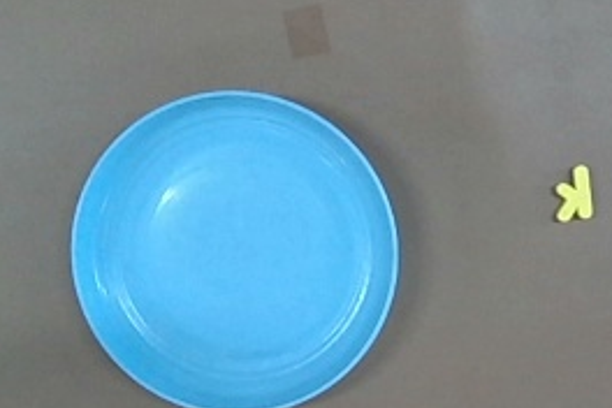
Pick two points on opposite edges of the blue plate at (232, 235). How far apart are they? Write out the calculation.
Real size ≈ 19.6 cm
Opposite edges: (73, 252), (397, 252)
Size in pixels = 397 − 73 = 324 px
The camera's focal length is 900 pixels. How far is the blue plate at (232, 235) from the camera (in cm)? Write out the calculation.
Depth = focal length × real size / size in pixels = 900 × 19.6 / 324 = 54.4 cm
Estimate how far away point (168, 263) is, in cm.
56.2
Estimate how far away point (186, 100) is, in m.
0.53
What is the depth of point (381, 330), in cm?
57.4
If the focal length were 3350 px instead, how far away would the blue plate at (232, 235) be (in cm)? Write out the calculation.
Depth = focal length × real size / size in pixels = 3350 × 19.6 / 324 = 202.7 cm
